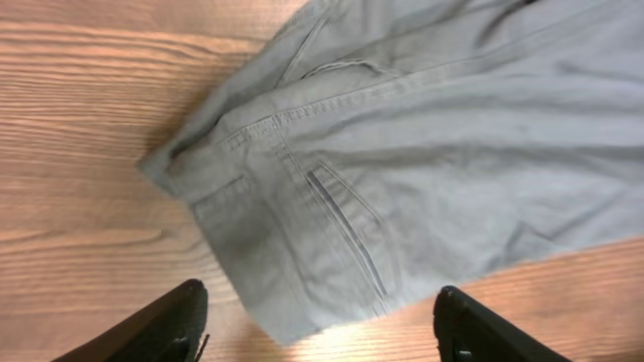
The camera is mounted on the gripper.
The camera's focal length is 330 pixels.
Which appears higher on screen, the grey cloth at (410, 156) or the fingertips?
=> The grey cloth at (410, 156) is higher in the image.
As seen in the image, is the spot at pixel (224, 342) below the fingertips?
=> Yes.
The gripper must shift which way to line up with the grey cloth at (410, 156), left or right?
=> Easy: right.
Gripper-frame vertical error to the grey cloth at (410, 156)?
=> It's 4.0 cm down in the gripper's frame.
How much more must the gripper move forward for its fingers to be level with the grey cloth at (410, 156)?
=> About 21.2 cm along the axis.
